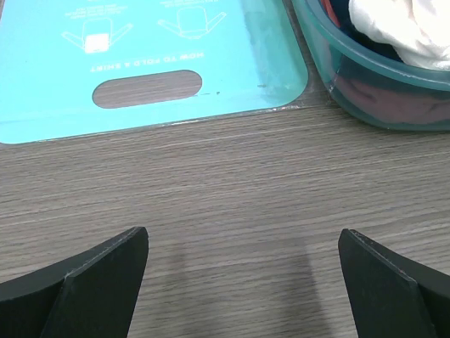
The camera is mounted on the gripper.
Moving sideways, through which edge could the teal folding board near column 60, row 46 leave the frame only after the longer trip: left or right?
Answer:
Right
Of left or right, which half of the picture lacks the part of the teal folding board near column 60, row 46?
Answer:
Right
